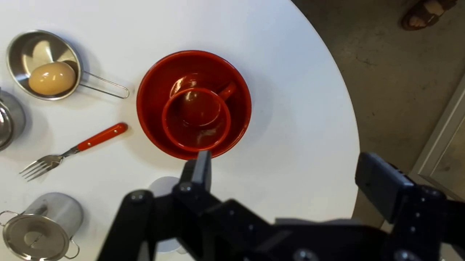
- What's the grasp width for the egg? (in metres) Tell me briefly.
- Looks like 0.042 m.
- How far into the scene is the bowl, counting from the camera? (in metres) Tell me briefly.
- Around 0.392 m.
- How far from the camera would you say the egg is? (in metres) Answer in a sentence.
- Its depth is about 0.372 m.
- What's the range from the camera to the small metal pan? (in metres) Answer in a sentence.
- I'd say 0.385 m.
